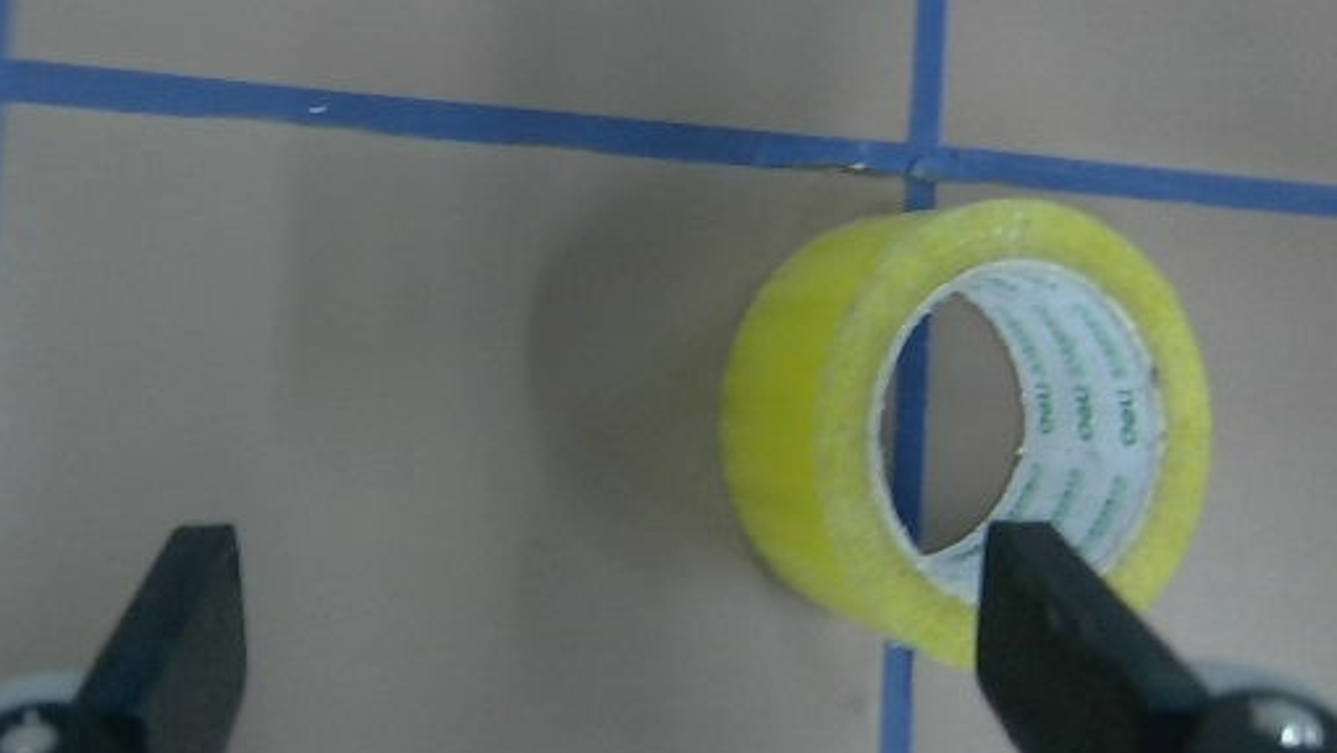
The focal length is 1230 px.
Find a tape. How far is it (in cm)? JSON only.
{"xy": [1089, 321], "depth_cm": 30.8}
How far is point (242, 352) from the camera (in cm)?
29.2
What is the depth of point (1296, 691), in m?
0.369
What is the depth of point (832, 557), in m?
0.278
